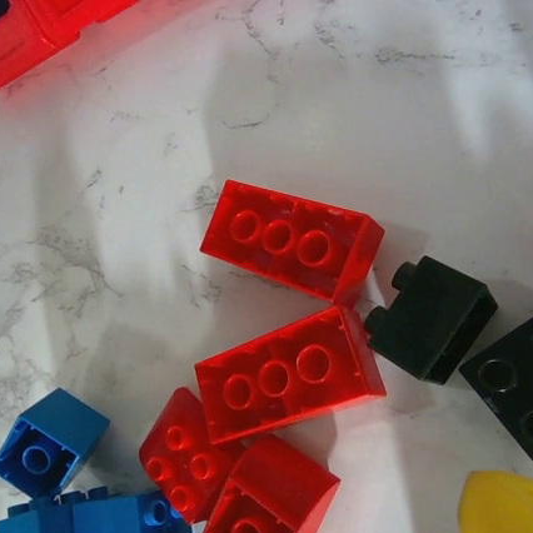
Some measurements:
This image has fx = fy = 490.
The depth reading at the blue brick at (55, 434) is eight inches.
